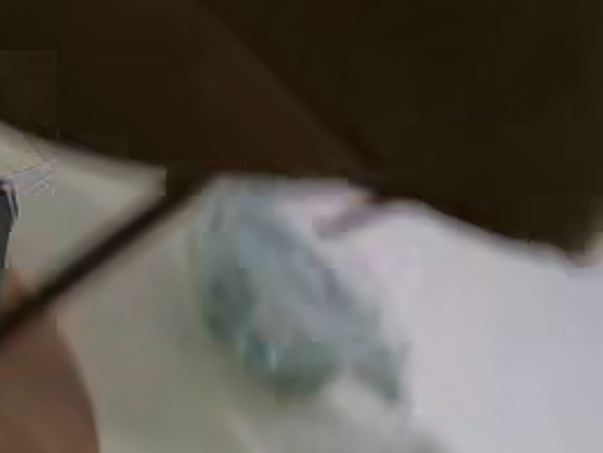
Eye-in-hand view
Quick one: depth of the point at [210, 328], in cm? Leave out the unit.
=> 58.4
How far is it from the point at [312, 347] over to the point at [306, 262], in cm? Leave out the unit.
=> 5.8
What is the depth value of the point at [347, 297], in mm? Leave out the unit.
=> 653
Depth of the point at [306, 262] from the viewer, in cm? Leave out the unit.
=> 61.6
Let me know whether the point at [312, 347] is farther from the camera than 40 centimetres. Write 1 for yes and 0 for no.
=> 1
